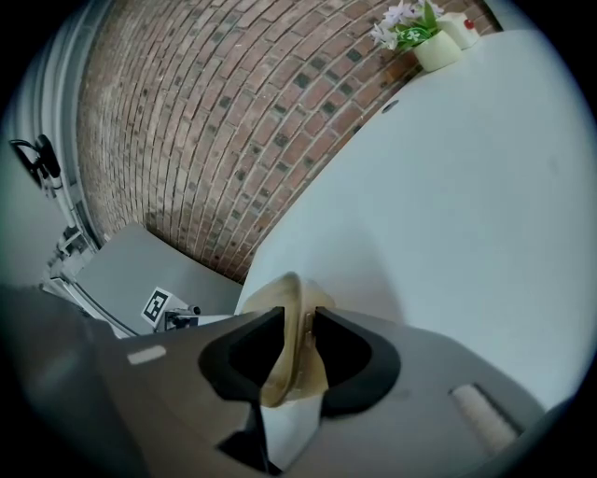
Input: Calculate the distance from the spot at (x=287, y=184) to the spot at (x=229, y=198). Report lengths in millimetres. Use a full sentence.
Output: The estimated distance from the spot at (x=229, y=198) to the spot at (x=287, y=184) is 247 mm.
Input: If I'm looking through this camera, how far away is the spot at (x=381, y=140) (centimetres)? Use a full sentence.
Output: The spot at (x=381, y=140) is at a depth of 21.7 cm.
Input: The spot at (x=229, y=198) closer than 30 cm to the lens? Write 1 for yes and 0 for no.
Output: 0
